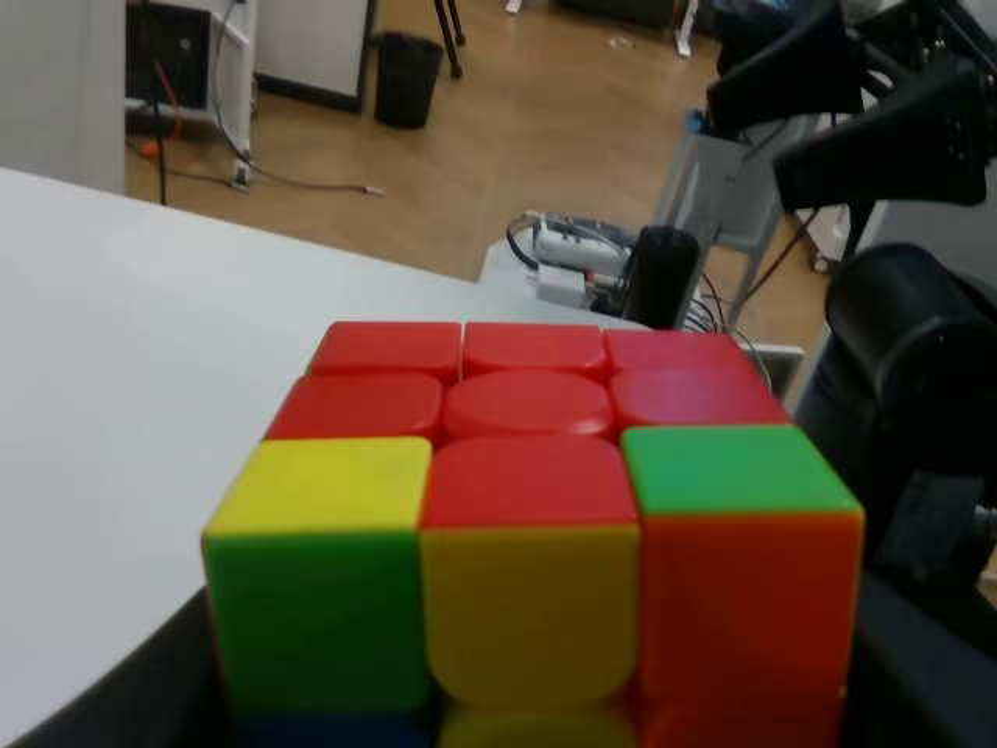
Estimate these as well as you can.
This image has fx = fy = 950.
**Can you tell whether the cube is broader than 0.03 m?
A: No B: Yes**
A

